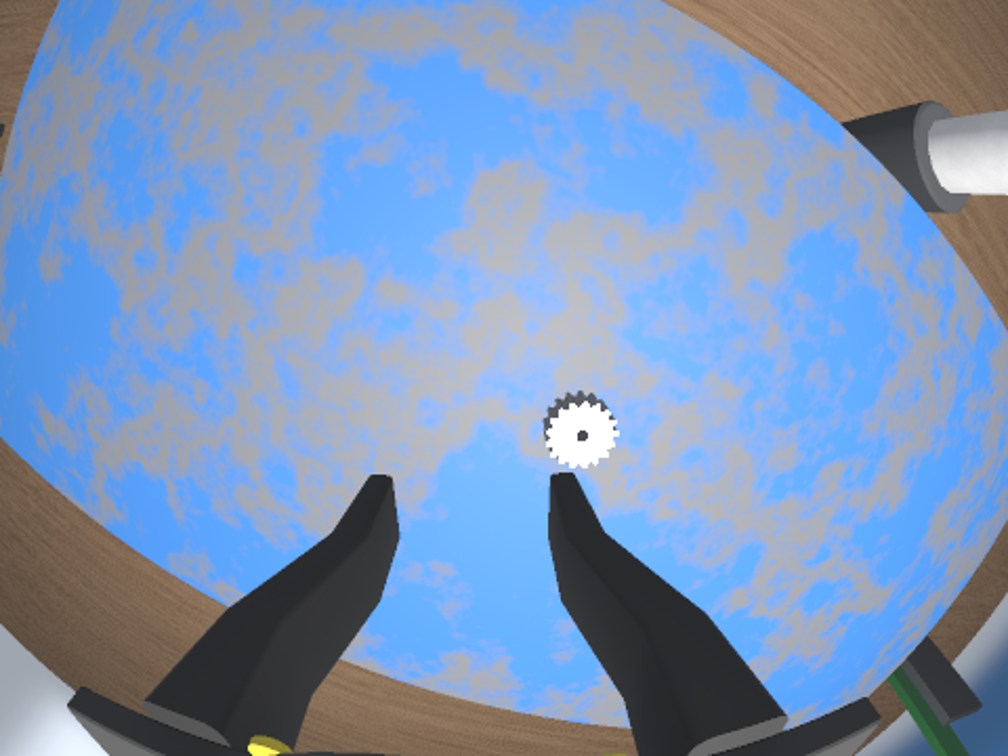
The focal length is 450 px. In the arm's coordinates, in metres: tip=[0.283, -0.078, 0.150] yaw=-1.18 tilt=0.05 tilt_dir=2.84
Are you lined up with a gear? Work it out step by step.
Gear: at (576, 421)
Where the gripper would land: (488, 371)
Error right in the image ~ 0.049 m
Error up in the image ~ -0.025 m
Image right, in the arm's axes = (cos(yaw), sin(yaw)) = (cos(-1.18), sin(-1.18)) = (0.381, -0.925)
Image up, in the arm's axes = (-sin(yaw), cos(yaw)) = (0.925, 0.381)
Move = error right * image right + error up * image up = 0.049 * (0.381, -0.925) + (-0.025) * (0.925, 0.381) = (-0.004, -0.055) m
Goal = tip + move = (0.283, -0.078) + (-0.004, -0.055) = (0.279, -0.133) m
Distance to move = sqrt((-0.004)**2 + (-0.055)**2) = 0.055 m
Lined up (within 0.02 m)? 0.055 >= 0.02, so no
